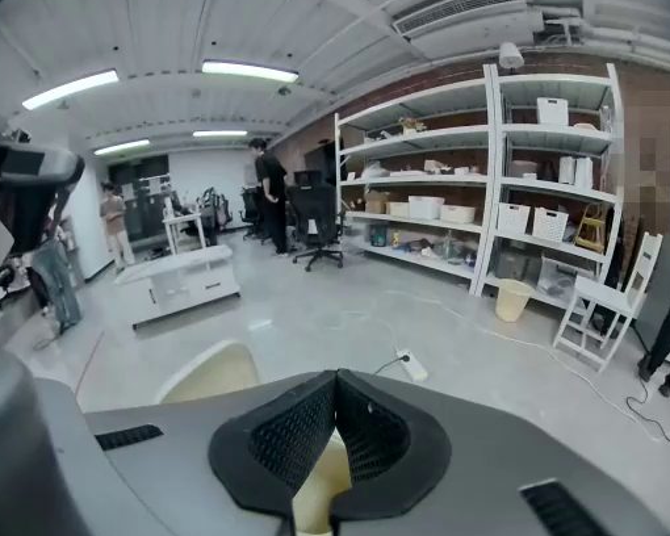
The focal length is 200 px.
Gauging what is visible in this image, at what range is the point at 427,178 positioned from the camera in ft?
5.49

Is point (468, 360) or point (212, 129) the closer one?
point (468, 360)

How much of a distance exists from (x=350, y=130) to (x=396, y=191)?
1393mm

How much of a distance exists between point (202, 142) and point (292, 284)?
561.2 centimetres

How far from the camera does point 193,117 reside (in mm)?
3114

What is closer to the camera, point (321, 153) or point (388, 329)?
point (388, 329)

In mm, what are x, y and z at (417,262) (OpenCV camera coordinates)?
(866, -66, 2000)

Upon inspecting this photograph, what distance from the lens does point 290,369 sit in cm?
93.8

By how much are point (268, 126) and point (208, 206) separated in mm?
2865

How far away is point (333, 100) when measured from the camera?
3090 millimetres

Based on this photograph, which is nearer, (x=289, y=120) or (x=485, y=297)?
(x=485, y=297)

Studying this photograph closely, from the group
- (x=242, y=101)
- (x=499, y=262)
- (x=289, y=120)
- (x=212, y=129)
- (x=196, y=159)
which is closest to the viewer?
(x=499, y=262)

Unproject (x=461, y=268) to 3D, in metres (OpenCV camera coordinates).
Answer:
(1.202, -0.001, 1.691)

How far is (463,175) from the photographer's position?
142.8 centimetres

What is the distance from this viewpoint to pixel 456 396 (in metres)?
0.71

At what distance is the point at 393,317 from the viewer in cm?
134.4

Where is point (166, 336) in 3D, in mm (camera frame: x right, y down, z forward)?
(-1223, 488, 1131)

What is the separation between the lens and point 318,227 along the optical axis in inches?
82.88

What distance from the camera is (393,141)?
1851mm

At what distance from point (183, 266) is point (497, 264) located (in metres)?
2.59

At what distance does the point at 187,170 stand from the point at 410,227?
247.97 inches

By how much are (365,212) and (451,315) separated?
5.411 ft

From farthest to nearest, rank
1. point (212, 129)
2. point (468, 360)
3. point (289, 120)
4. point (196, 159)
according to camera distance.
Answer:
point (196, 159) > point (289, 120) > point (212, 129) > point (468, 360)
